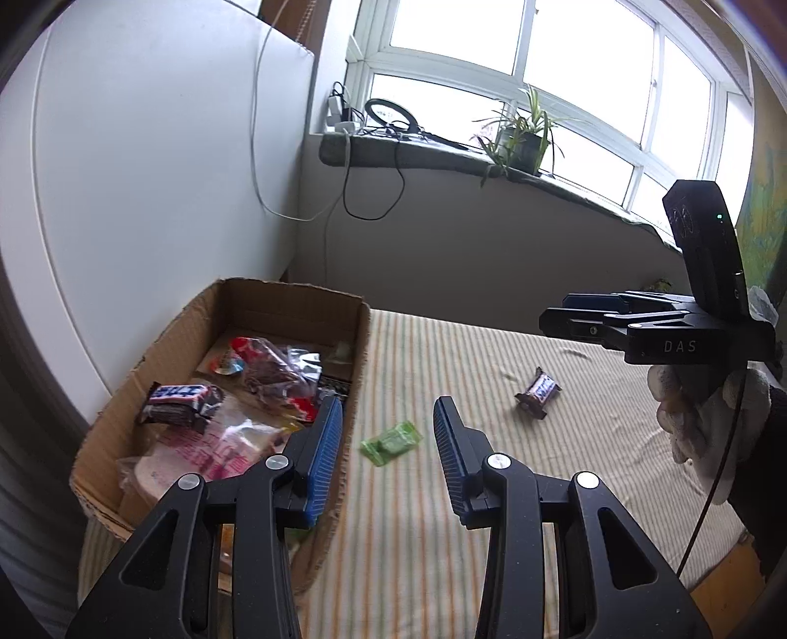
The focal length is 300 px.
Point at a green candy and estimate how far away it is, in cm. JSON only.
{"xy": [391, 443], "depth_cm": 23.6}
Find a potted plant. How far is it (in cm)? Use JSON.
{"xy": [522, 143], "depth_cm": 57.5}
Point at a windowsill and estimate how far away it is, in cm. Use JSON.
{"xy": [443, 158], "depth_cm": 60.2}
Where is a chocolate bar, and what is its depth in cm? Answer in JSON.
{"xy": [180, 401], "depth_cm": 16.2}
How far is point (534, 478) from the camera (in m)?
0.066
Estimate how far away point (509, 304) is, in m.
0.813
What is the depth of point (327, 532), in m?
0.126
